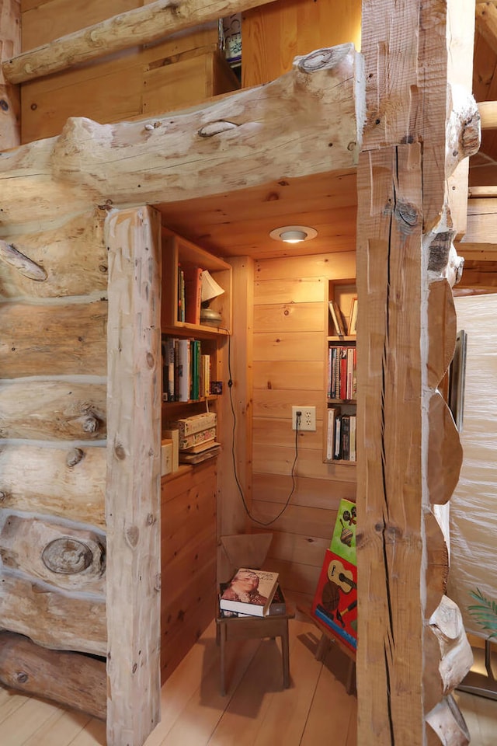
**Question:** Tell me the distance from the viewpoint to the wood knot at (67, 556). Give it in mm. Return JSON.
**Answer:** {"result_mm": 1535}

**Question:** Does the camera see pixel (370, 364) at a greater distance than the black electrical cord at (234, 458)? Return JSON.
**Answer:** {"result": false}

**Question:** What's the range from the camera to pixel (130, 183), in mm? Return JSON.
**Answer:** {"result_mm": 1429}

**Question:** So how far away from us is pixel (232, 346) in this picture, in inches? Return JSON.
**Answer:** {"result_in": 87.0}

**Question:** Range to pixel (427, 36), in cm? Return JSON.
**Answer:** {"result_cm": 114.3}

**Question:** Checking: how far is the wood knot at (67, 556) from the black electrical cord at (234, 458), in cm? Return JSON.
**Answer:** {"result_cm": 88.0}

